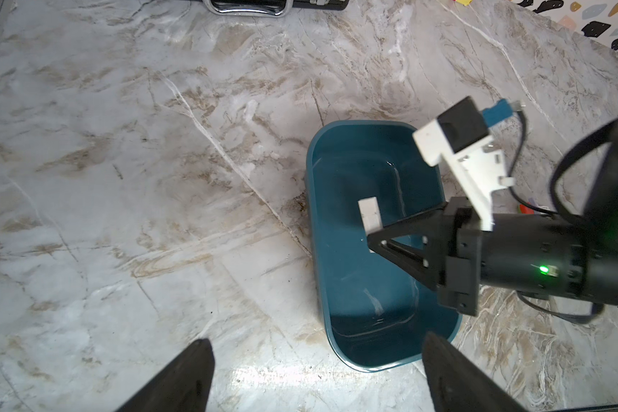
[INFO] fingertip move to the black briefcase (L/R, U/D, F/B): Left by 9.6 cm; up by 16.9 cm; forward by 32.7 cm
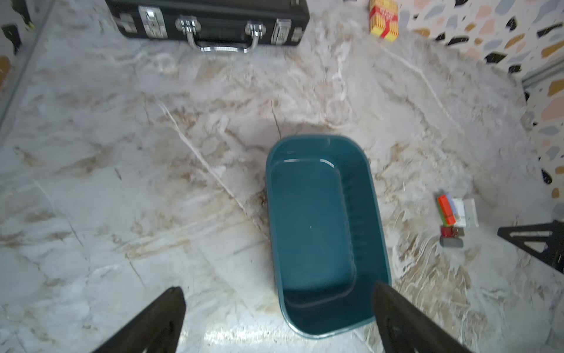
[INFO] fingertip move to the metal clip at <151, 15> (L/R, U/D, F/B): Left by 17.5 cm; up by 15.6 cm; forward by 27.6 cm
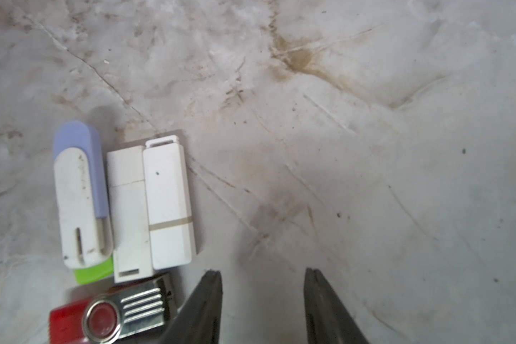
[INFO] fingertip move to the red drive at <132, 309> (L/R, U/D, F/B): Left by 5.7 cm; down by 1.6 cm; back by 0.1 cm
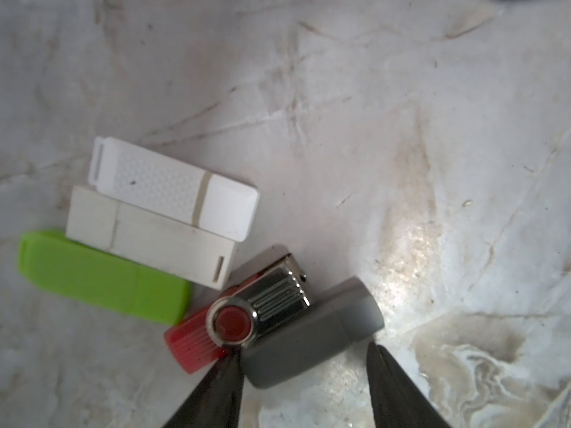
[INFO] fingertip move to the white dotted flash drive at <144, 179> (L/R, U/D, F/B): Left by 4.9 cm; up by 6.5 cm; forward by 0.8 cm
